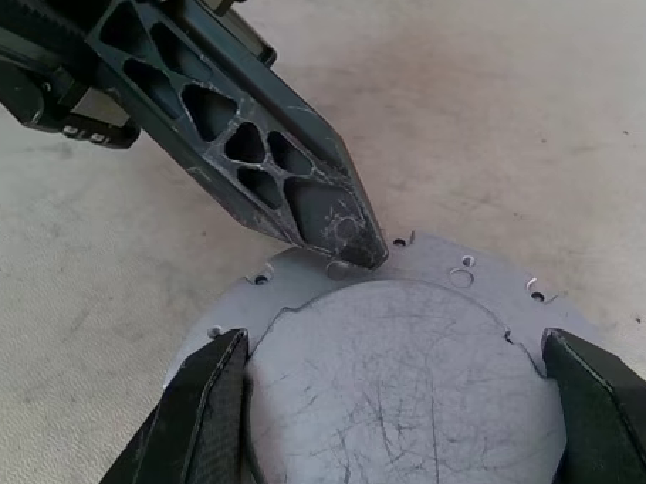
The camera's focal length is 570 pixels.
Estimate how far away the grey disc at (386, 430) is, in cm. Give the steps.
True span ~ 5.3 cm
Endpoints: (250, 430), (562, 430)
Span in the image = 562 - 250 = 312 px
Depth = focal length * true span / span in the image = 570 * 5.3 / 312 = 9.7 cm
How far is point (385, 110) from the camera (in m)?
0.198
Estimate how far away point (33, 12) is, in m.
0.103
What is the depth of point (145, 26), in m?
0.108
